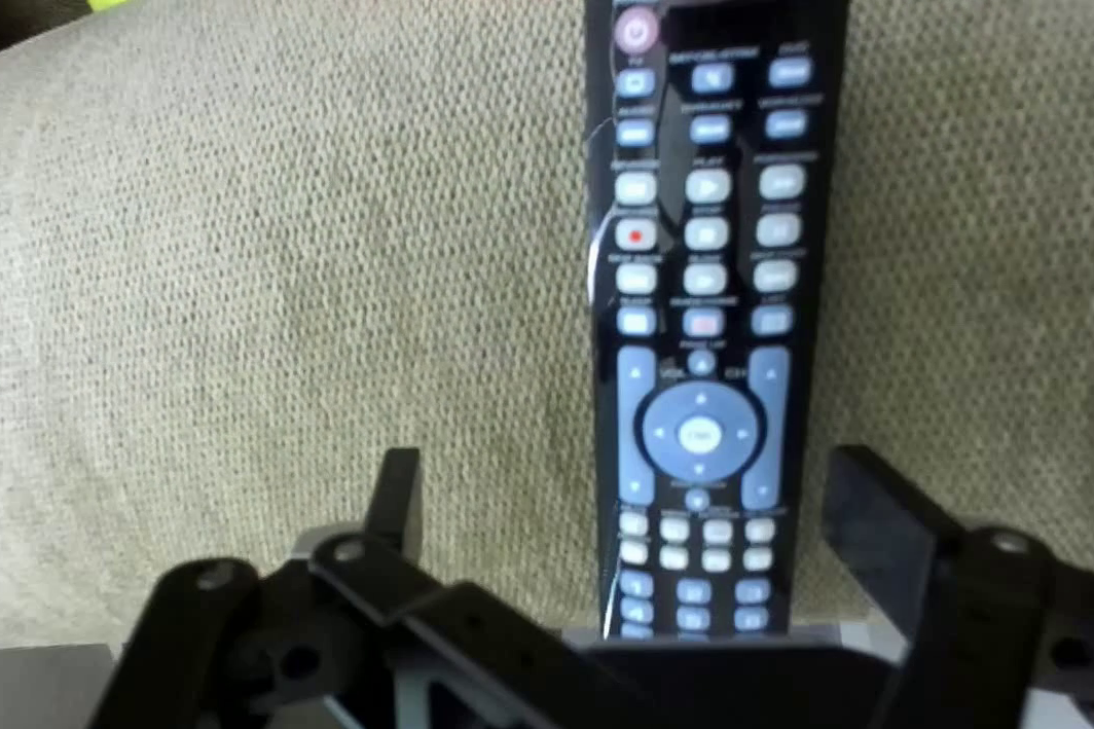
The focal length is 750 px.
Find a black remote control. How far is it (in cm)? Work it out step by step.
Location: (710, 73)
Edge pixels: (593, 319), (815, 319)
Size in pixels = 815 - 593 = 222 px
Physical size ≈ 4.7 cm
Distance from the camera = focal length · physical size / size in pixels = 750 · 4.7 / 222 = 15.9 cm
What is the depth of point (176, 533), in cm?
26.3
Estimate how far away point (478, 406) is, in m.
0.212
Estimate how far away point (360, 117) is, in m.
0.212
